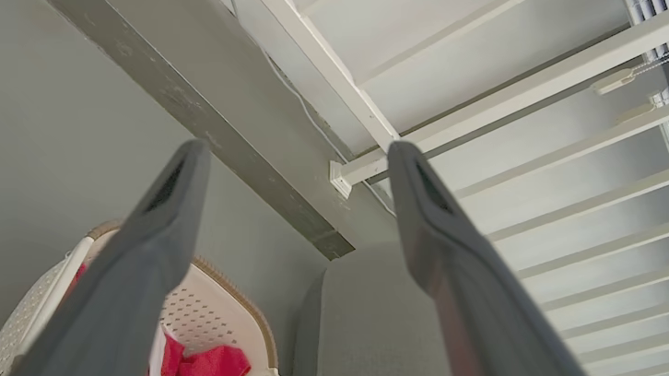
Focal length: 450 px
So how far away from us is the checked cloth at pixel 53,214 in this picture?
I can't answer that: there isn't a checked cloth in the photo.

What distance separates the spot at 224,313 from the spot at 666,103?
97.4cm

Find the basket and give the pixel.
212,311

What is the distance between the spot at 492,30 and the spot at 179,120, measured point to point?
75.3cm

